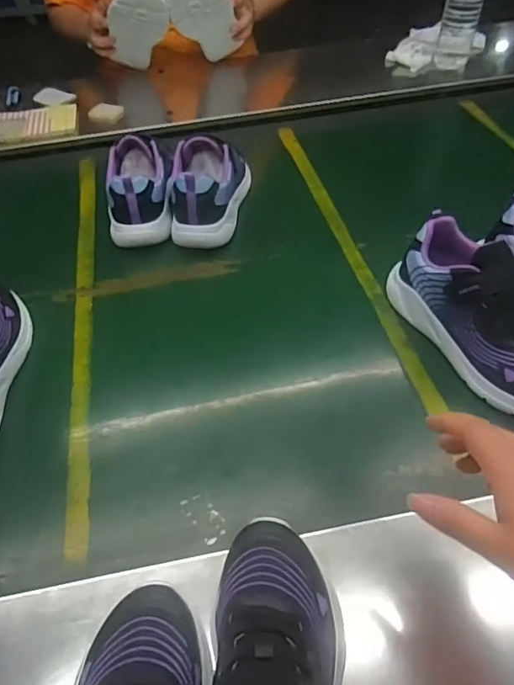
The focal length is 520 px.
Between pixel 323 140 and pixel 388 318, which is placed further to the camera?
pixel 323 140

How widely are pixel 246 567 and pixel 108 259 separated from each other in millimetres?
491

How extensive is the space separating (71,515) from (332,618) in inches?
9.69

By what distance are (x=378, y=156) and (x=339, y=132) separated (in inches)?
3.63

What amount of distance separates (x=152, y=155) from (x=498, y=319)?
1.587ft

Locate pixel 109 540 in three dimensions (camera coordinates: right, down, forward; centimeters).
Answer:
(-12.6, 17.0, 43.2)

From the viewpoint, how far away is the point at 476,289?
1.658 feet

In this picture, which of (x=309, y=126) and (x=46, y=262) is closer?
(x=46, y=262)

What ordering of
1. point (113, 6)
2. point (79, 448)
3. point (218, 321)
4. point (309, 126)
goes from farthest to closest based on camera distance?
1. point (309, 126)
2. point (113, 6)
3. point (218, 321)
4. point (79, 448)

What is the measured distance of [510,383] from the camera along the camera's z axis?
49.7 centimetres

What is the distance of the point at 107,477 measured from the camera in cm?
46.6

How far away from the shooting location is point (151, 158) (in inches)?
27.88

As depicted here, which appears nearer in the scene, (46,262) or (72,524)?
(72,524)

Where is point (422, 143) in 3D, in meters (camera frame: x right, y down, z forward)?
(0.323, -0.388, 1.039)

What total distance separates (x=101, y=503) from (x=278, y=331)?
0.388 metres

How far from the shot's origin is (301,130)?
1051 millimetres

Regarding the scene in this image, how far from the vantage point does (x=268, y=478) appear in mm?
468

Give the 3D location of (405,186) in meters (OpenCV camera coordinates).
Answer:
(0.304, -0.319, 1.085)

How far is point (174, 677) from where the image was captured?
11.72 inches

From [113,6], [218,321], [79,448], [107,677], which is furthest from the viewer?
[113,6]

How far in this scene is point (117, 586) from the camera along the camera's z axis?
0.383 metres

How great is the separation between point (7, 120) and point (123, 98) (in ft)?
0.834

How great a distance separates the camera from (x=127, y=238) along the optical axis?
2.245 feet
